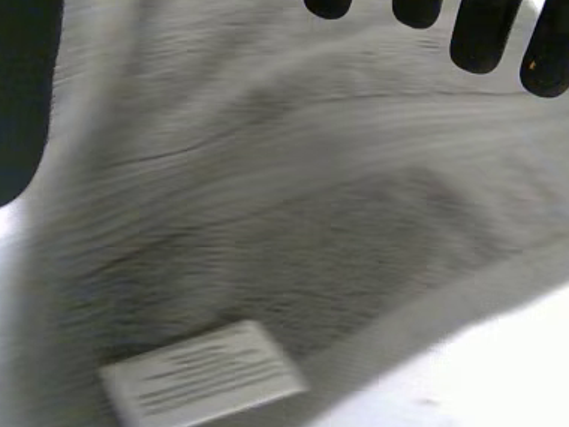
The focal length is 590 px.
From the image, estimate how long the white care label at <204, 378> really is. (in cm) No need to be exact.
Around 5 centimeters, longest side.
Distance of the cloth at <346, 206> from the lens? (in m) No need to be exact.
Depth: 0.24 meters.
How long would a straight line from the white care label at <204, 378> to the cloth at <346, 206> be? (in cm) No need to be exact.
Approximately 9 centimeters.
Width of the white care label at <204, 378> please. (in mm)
I'd estimate 24 millimeters.
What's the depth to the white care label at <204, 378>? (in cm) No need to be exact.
The depth is 17 centimeters.
